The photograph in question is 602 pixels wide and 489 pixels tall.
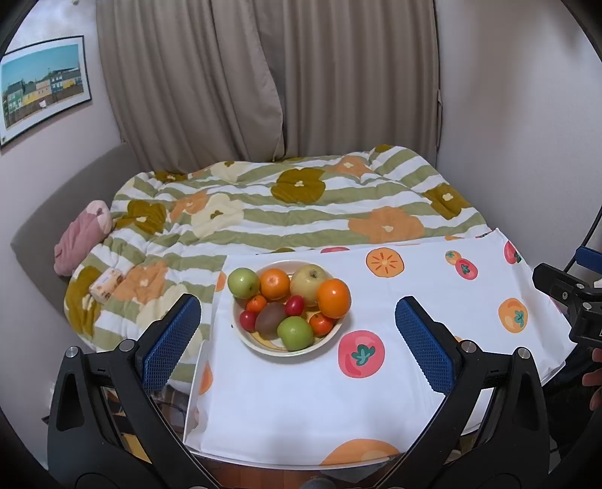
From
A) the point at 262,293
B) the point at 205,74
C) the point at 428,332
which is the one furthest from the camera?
the point at 205,74

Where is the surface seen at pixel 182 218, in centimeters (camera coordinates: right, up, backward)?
(-53.3, 5.7, -96.9)

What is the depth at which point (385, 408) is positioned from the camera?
0.24m

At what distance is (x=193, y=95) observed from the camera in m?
1.10

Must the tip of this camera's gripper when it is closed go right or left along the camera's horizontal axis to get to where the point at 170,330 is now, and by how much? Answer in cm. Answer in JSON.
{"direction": "left", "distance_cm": 5.1}

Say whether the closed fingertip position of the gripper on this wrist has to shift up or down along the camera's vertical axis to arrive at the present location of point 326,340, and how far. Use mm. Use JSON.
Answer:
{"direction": "down", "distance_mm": 128}

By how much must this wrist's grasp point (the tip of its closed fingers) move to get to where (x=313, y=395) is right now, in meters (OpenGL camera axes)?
(0.021, -0.205, -0.143)

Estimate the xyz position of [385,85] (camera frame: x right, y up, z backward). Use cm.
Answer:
(51.6, 86.7, -111.6)

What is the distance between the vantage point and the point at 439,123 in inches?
46.51

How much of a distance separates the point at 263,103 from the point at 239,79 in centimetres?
20.3

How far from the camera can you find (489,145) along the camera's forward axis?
0.80 metres

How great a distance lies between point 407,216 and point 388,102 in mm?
834

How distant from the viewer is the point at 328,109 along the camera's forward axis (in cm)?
125.5

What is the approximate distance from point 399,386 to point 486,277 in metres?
0.31

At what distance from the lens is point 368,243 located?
0.75m

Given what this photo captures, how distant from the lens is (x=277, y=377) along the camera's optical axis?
30.1 cm

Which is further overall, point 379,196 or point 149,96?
point 149,96

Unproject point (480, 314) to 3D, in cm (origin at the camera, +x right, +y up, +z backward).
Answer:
(34.7, -16.0, -31.8)

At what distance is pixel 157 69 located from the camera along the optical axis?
0.97 meters

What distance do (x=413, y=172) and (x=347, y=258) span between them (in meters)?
0.82

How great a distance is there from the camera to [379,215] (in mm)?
863

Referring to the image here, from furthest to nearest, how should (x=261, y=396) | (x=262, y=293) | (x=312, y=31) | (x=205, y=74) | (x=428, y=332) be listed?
(x=205, y=74), (x=312, y=31), (x=262, y=293), (x=261, y=396), (x=428, y=332)

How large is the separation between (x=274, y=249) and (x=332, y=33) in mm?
1207

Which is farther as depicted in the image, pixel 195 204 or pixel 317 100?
pixel 317 100

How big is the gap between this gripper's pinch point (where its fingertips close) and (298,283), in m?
0.25

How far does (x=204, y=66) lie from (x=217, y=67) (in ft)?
0.31
